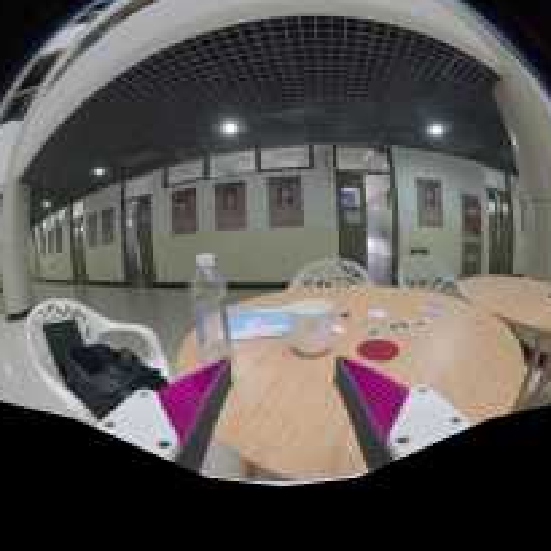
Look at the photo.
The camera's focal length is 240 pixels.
(1) Between the round wooden table at (283, 399) and the dark bag at (95, 366), what's the distance?
Solution: 78 cm
(2) How far apart, point to point, are the paper at (259, 323) and the magenta coaster-like disc at (380, 353)?
Solution: 33 cm
(3) How far is the surface at (361, 350) to the surface at (235, 294)?
Solution: 379 cm
(4) Does the white cup at (313, 329) appear closer to the camera than the paper at (259, 323) in this picture? Yes or no?
Solution: yes
(5) how much behind the round wooden table at (283, 399) is the magenta coaster-like disc at (380, 353)
Solution: 10 cm
(6) Find how much deeper the surface at (235, 294) is than the dark bag at (95, 366) in this image.
Solution: 349 cm
(7) Is the surface at (396, 149) less than 790 cm out from the lens? Yes or no?
Solution: yes
